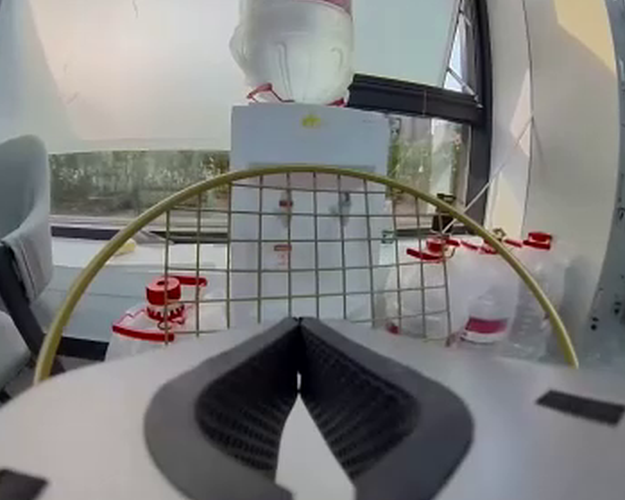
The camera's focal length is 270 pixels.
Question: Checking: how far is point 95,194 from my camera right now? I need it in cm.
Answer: 102.8 cm.

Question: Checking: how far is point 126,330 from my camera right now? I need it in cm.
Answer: 35.7 cm.

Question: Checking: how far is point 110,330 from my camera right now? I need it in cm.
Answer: 79.9 cm.

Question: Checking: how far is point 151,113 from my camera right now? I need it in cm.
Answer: 88.0 cm.

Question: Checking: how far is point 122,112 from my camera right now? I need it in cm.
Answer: 84.6 cm.

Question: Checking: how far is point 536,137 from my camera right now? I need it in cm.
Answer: 93.0 cm.

